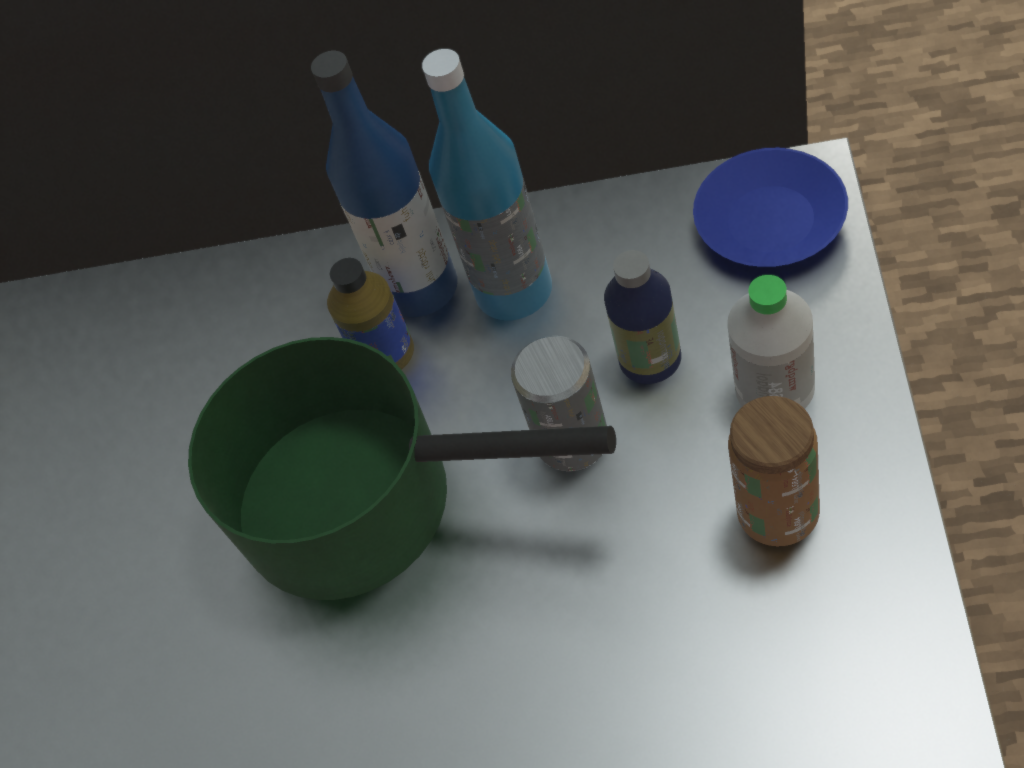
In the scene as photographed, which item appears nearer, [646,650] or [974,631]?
[646,650]

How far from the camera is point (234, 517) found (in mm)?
1277

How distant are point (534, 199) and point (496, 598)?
1.428 feet

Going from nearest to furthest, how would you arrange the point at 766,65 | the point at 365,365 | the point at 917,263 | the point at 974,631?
the point at 365,365 → the point at 766,65 → the point at 974,631 → the point at 917,263

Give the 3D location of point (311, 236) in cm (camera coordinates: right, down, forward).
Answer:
(-20.6, -15.1, 147.0)

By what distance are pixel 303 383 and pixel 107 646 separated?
0.287 m

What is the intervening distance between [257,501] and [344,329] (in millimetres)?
175

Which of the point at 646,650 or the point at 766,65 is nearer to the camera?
the point at 646,650

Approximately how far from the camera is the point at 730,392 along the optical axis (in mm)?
1271

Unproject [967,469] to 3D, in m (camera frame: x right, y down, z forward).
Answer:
(0.701, 0.132, 2.205)

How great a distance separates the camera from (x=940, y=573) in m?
1.142

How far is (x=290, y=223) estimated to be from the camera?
1988mm

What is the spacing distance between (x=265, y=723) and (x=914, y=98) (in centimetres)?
190.3

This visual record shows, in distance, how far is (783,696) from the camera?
1112 mm

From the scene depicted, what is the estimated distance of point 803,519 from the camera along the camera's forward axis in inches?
45.16

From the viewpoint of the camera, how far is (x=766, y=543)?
3.858ft

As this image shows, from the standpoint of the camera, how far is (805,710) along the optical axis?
110.3 centimetres
